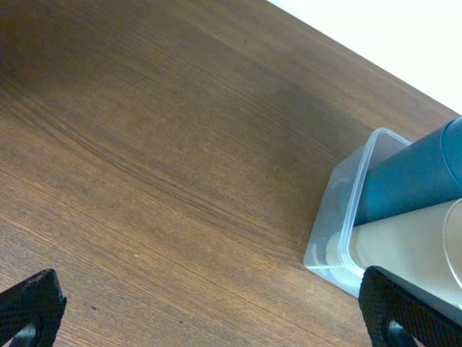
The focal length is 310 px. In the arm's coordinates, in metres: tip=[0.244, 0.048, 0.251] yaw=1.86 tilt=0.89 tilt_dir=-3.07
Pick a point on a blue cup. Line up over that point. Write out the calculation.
Blue cup: pixel (460, 163)
Going straight down, the gripper lands at: (146, 300)
Error right in the picture: about 0.242 m
Error up in the picture: about 0.109 m
Picture right, in the arm's axes = (cos(yaw), sin(yaw)) = (cos(1.86), sin(1.86)) = (-0.285, 0.958)
Picture up, in the arm's axes = (-sin(yaw), cos(yaw)) = (-0.958, -0.285)
Move = error right * picture right + error up * picture up = 0.242 * (-0.285, 0.958) + 0.109 * (-0.958, -0.285) = (-0.173, 0.201) m
Goal = tip + move = (0.244, 0.048) + (-0.173, 0.201) = (0.071, 0.249) m
Length of the move = sqrt((-0.173)^2 + 0.201^2) = 0.265 m
Lined up before the move (within 0.02 m)? 0.265 >= 0.02, so no
